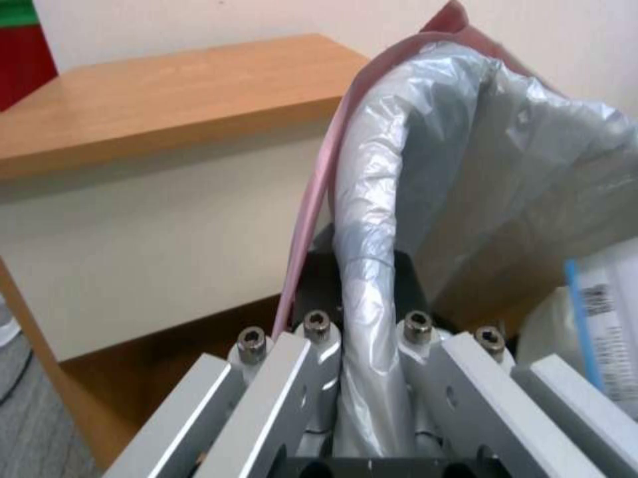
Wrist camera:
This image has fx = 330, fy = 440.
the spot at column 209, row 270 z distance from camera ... 33.4 centimeters
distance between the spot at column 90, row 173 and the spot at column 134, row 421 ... 34.0 centimeters
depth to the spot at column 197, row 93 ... 32.7 centimeters
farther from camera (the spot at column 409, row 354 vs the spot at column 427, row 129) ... the spot at column 427, row 129
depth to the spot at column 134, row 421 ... 47.9 centimeters
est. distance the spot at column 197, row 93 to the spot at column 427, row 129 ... 27.9 centimeters
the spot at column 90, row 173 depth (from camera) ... 26.1 centimeters
